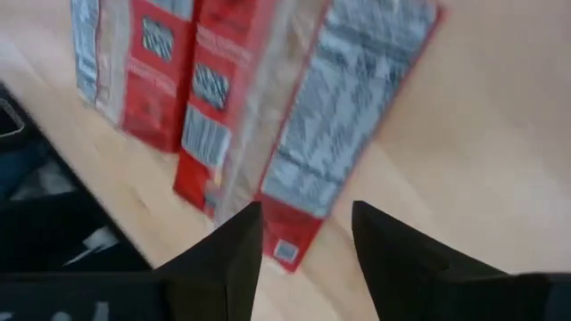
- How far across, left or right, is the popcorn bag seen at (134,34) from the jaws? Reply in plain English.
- 9.7 centimetres left, more or less.
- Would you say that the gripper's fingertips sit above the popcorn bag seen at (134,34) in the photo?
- No.
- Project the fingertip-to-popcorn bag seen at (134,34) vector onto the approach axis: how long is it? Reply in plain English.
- That'd be 8.5 centimetres.
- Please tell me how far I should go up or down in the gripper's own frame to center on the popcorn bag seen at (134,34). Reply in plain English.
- Around 6.7 centimetres up, I think.
